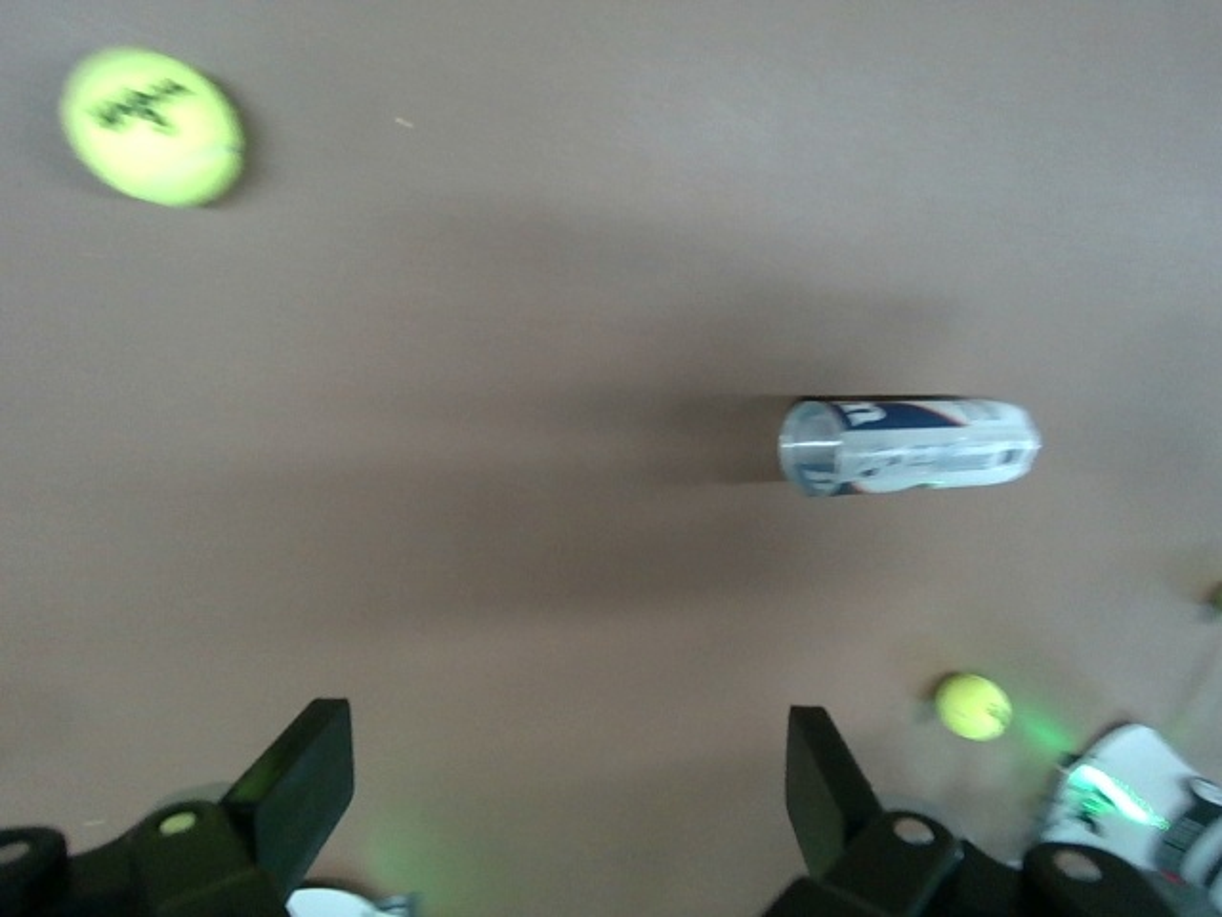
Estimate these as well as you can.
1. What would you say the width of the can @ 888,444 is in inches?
2.7
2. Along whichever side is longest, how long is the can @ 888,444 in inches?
8.4
